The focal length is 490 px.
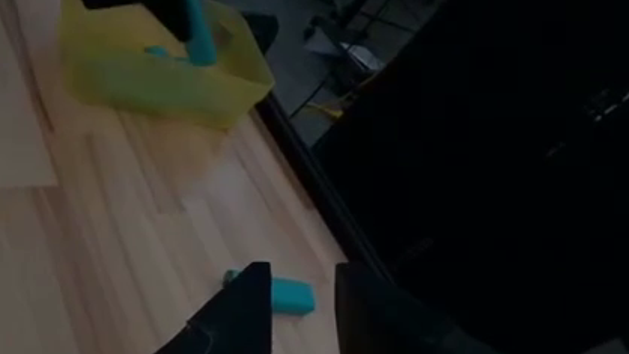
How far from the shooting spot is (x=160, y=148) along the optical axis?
1.354 feet

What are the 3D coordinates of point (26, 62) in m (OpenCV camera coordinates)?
(-0.236, -0.094, 0.378)

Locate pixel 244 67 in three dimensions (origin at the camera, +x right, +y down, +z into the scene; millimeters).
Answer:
(-74, -113, 505)

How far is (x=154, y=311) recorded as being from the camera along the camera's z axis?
0.31 meters

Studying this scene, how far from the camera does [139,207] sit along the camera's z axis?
0.36 meters

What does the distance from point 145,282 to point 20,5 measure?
0.29 meters

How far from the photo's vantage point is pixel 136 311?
0.30 metres

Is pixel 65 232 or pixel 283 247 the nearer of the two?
pixel 65 232

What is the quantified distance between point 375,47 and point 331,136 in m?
1.72

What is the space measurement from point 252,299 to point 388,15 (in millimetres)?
3665

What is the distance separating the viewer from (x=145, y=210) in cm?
35.7

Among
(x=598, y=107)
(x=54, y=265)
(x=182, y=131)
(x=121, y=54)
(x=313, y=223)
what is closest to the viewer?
(x=54, y=265)

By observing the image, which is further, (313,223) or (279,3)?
(279,3)

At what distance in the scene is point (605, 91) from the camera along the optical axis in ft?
4.55

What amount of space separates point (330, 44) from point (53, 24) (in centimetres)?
280.7

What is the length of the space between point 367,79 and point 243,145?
2415mm

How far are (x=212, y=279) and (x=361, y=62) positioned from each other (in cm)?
263.6

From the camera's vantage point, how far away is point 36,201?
304 mm

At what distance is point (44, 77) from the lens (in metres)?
0.38

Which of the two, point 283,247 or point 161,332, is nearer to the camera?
point 161,332

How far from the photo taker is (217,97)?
44.4cm

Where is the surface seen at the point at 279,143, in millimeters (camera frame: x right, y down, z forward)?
(-40, -36, 533)

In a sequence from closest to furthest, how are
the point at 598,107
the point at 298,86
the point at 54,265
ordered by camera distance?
the point at 54,265 < the point at 598,107 < the point at 298,86
